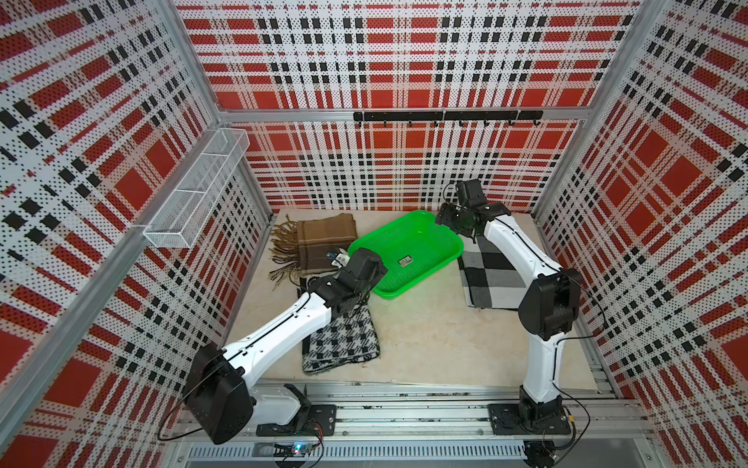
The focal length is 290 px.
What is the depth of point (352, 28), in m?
0.748
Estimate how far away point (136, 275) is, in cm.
63.2
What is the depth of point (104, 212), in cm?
56.6
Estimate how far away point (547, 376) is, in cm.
60.7
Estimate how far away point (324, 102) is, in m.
0.899
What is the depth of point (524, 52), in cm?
79.6
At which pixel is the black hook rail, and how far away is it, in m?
(513, 117), 0.905 m
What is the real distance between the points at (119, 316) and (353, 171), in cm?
80.5
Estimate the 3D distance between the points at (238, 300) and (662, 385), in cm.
127.9
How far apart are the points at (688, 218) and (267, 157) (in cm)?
123.0
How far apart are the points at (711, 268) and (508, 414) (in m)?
0.559
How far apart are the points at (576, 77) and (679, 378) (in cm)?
84.1
